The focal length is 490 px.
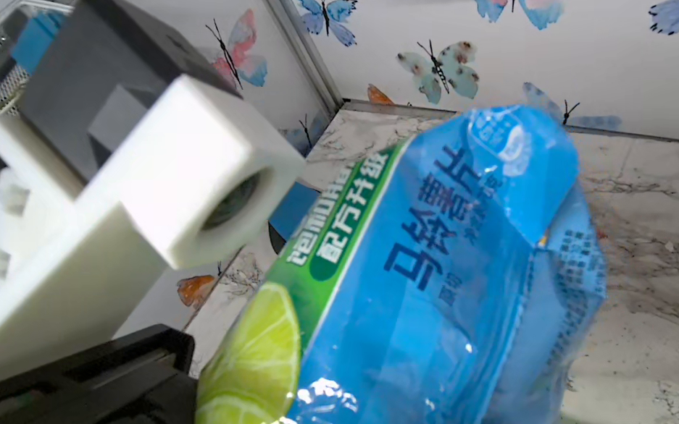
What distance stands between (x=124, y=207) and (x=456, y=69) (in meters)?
0.70

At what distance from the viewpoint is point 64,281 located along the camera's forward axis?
10.3 centimetres

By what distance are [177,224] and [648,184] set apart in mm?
608

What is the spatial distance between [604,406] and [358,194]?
44.0 centimetres

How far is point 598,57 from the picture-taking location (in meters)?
0.58

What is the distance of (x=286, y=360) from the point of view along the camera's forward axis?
10.2cm

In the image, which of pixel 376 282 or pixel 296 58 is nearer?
pixel 376 282

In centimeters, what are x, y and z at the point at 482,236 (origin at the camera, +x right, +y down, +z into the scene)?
(3.4, 0.6, 11.1)

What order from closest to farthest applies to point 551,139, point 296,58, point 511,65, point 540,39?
point 551,139, point 540,39, point 511,65, point 296,58

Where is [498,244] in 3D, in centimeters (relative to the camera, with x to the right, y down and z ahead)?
(3.8, 0.7, 11.1)

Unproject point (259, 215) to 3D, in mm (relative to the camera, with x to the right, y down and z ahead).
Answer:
(-16, 1, 104)

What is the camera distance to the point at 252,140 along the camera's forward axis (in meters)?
0.09

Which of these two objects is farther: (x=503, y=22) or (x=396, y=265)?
(x=503, y=22)

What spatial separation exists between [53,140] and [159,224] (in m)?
0.03

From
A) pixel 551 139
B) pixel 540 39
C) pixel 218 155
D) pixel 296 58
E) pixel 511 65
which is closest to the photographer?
pixel 218 155

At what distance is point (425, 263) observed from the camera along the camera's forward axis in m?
0.10

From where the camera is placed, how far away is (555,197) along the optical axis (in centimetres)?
11.3

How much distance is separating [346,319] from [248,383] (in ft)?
0.08

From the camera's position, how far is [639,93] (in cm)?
57.9

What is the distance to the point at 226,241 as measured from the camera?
101 mm

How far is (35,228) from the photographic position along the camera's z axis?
10.7 centimetres

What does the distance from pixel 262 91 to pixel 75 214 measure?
79.7 cm
